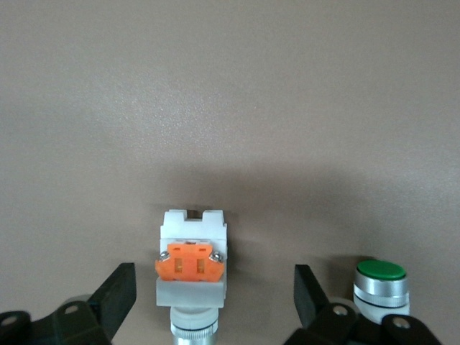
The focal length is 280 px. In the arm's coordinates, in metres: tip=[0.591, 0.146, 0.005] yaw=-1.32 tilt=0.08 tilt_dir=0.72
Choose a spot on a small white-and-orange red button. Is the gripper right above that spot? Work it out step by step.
Small white-and-orange red button: pixel (191, 263)
Going straight down, the gripper lands at: (214, 280)
Gap right in the picture ≈ -0.012 m
Gap up in the picture ≈ 0.015 m
Picture right, in the arm's axes = (cos(yaw), sin(yaw)) = (cos(-1.32), sin(-1.32)) = (0.248, -0.969)
Picture up, in the arm's axes = (-sin(yaw), cos(yaw)) = (0.969, 0.248)
Move = gap right * picture right + gap up * picture up = -0.012 * (0.248, -0.969) + 0.015 * (0.969, 0.248) = (0.012, 0.015) m
New position = tip + move = (0.591, 0.146) + (0.012, 0.015) = (0.603, 0.161) m
Distance to move = sqrt(0.012^2 + 0.015^2) = 0.019 m
Lined up (within 0.02 m)? 0.019 < 0.02, so yes
